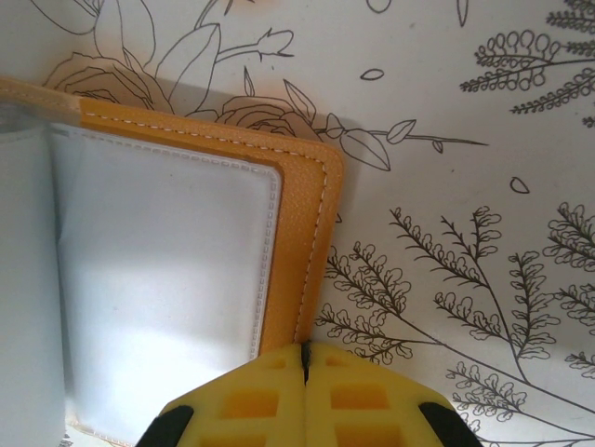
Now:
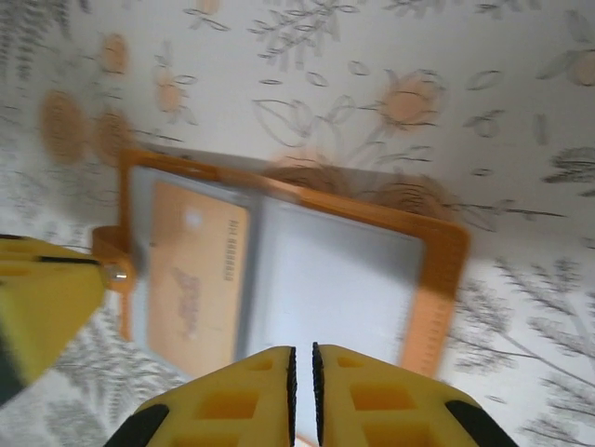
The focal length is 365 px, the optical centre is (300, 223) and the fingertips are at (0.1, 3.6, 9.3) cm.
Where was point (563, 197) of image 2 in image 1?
[487, 115]
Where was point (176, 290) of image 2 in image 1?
out of view
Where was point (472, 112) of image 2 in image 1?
out of view
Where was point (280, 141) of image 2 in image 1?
[59, 24]
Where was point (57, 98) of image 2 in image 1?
out of view
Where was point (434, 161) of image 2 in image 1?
[300, 58]
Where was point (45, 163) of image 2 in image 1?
out of view
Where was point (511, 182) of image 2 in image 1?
[413, 91]
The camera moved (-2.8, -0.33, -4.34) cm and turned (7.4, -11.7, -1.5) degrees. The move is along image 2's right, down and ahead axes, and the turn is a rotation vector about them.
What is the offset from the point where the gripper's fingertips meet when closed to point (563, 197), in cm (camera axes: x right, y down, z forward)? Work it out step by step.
Same point in image 1: (487, 115)
Lens distortion: small
With the camera's turn undone = (487, 115) rotated by (-7.4, 11.7, 1.5) degrees = (588, 160)
Disparity in y = 160 − 197 = -37 px
Pixels from centre = 160 − 223 = -63 px
Depth = (focal length × move down − pixels from centre × move ahead) / disparity = (365 × (-0.33) − (-63) × (-4.34)) / (-37) = (-120.45 − 273.42) / (-37) = -393.87 / (-37) = 10.6 cm
Right of the camera ≈ 7.8 cm
Down from the camera ≈ -0.7 cm
From the fingertips = (right, down, depth) − fingertips = (7.8, -0.7, 10.6) − (0.1, 3.6, 9.3) = (7.7, -4.3, 1.3) cm
Between the fingers? no
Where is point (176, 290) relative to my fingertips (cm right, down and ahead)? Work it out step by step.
Same point in image 1: out of view, so can't triangulate
Estimated depth ≈ 16.0 cm
Right of the camera = (x − centre x) × depth / focal length = (176 − 300) × 16.0 / 365 = -5.4 cm
Down from the camera = (y − centre y) × depth / focal length = (290 − 223) × 16.0 / 365 = 2.9 cm
From the fingertips = (right, down, depth) − fingertips = (-5.4, 2.9, 16.0) − (0.1, 3.6, 9.3) = (-5.5, -0.7, 6.7) cm
Between the fingers? no
